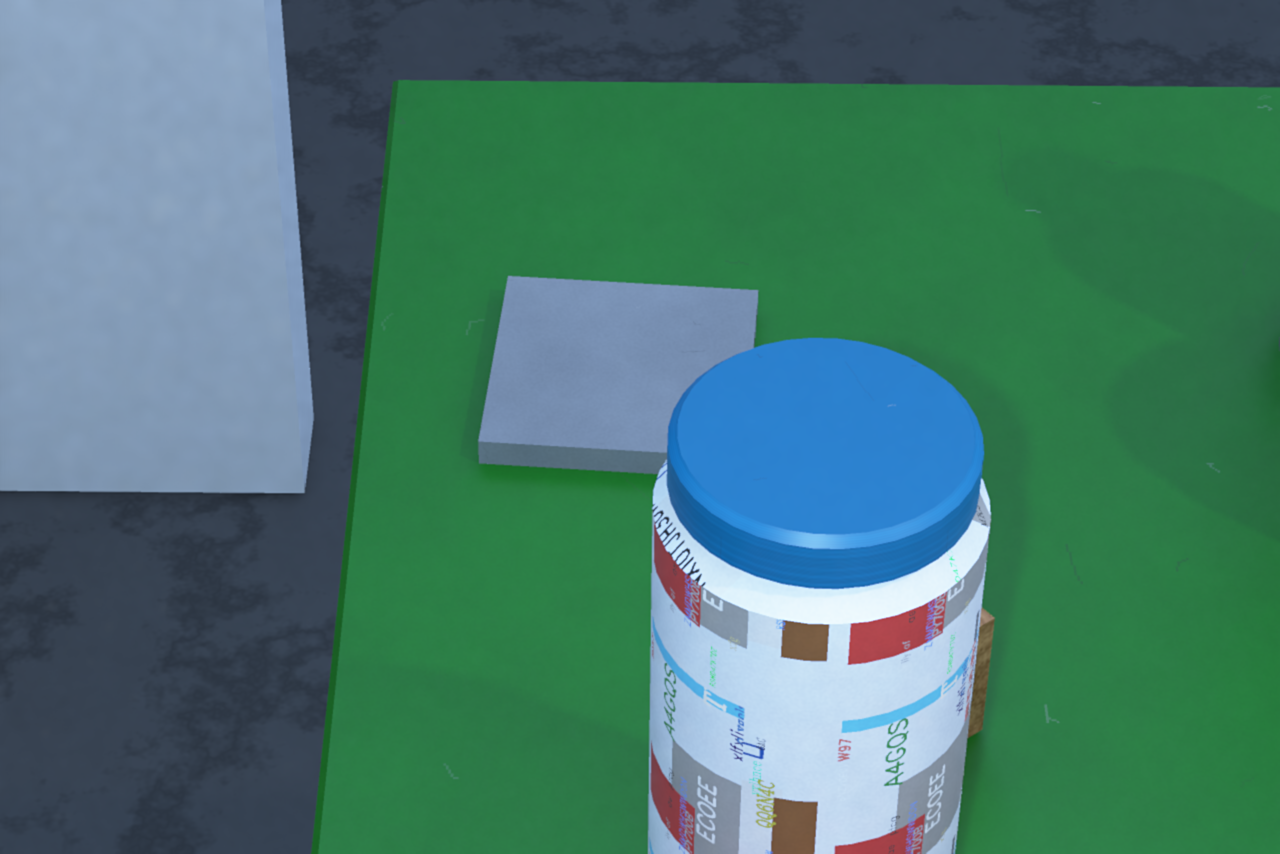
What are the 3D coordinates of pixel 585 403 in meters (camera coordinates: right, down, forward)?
(-0.015, -0.006, 0.886)

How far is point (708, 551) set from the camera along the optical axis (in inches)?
25.62

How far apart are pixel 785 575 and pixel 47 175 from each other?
136.9cm

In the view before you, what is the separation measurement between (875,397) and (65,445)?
58.26 inches

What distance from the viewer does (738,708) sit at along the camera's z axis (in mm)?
668

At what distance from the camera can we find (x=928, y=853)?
0.709m

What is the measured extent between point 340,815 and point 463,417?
149mm

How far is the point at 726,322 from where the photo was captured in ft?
2.996

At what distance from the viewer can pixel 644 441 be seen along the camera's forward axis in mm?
875

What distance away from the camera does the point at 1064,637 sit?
2.725 feet

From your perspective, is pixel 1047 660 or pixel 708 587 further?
pixel 1047 660

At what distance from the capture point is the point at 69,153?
6.338 ft

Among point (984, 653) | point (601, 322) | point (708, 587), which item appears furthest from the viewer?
point (601, 322)

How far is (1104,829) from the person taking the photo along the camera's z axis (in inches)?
30.77

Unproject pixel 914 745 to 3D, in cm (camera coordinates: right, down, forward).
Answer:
(5.8, 6.7, 67.8)

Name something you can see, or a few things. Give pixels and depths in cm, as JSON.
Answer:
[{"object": "jar", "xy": [814, 605], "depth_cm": 64.6}]

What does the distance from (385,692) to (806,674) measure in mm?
187
